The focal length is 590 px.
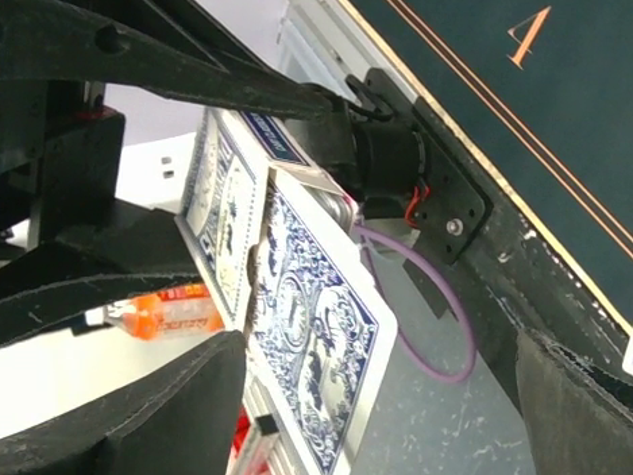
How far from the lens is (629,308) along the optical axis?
1.123 ft

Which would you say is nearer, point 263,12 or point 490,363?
point 490,363

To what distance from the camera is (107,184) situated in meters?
0.242

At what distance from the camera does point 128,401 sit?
97 millimetres

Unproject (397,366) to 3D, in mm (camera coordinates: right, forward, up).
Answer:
(79, 553, -124)

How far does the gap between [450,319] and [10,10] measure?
397 millimetres

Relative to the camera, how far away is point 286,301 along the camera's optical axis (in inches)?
6.62

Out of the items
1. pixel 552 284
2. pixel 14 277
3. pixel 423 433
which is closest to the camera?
pixel 14 277

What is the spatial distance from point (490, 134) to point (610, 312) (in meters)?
0.162

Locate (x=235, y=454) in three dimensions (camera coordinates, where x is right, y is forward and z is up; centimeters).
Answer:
(-12.0, 88.0, -32.6)

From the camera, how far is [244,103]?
0.209 m

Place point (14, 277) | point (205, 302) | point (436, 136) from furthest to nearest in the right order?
1. point (205, 302)
2. point (436, 136)
3. point (14, 277)

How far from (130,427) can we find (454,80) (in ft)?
1.430

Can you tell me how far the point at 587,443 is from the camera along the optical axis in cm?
9.0

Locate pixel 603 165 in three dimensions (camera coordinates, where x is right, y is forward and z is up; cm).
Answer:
(18.2, 35.5, 4.6)

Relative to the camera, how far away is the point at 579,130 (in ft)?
1.209

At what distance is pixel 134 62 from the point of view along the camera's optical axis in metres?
0.189

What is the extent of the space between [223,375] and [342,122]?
32.1 cm

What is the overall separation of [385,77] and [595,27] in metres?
0.218

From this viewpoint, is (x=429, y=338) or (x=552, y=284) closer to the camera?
(x=552, y=284)

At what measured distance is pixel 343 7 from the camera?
60.4cm

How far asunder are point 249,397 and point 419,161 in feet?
1.750
